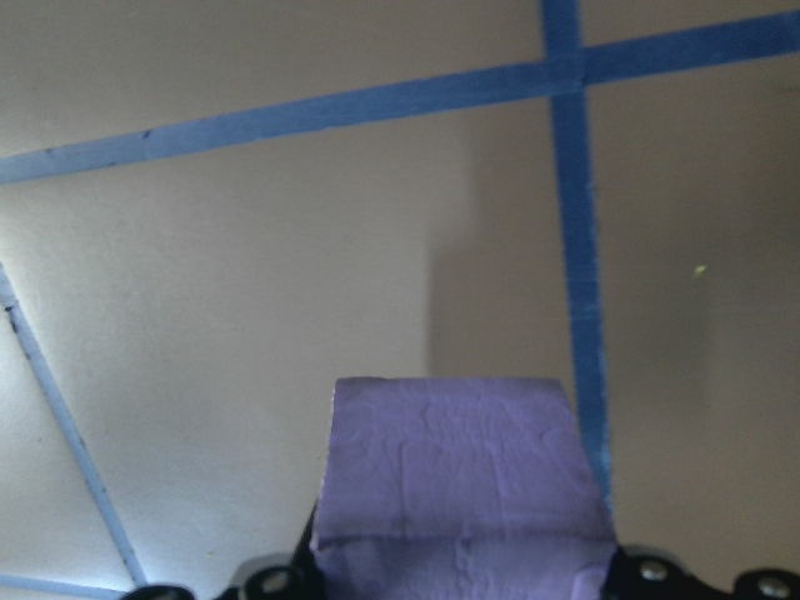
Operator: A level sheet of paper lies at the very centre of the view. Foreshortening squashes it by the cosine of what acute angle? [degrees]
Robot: approx. 29°
